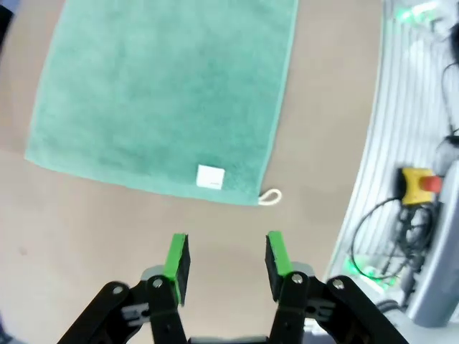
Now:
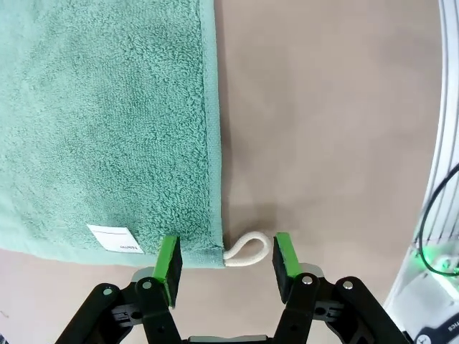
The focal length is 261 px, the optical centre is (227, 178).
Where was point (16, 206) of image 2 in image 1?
[137, 147]
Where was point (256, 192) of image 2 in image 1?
[281, 169]
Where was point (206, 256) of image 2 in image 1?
[250, 197]
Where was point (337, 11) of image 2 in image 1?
[327, 104]
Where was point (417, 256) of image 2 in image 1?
[350, 261]
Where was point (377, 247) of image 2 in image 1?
[328, 213]
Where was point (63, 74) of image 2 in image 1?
[212, 90]
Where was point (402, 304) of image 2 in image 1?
hidden
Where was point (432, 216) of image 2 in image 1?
[361, 237]
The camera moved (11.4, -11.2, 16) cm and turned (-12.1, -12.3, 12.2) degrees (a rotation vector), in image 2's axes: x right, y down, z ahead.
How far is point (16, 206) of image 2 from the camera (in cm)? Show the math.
Same point in image 1: (137, 147)
Lens distortion: too large to triangulate
Depth by eye ≈ 16.4 cm
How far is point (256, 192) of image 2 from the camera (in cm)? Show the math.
Same point in image 1: (281, 169)
Lens distortion: small
With the camera's turn undone = (281, 169) rotated by (12.1, 12.3, -12.2) degrees = (336, 91)
Shift in y = 91 − 192 = -101 px
Pixels from centre = 91 − 178 = -87 px
Depth = (focal length × move down − pixels from centre × move ahead) / shift = (261 × (-11.2) − (-87) × 16) / (-101) = (-2923.2 − (-1392)) / (-101) = -1531.2 / (-101) = 15.2 cm
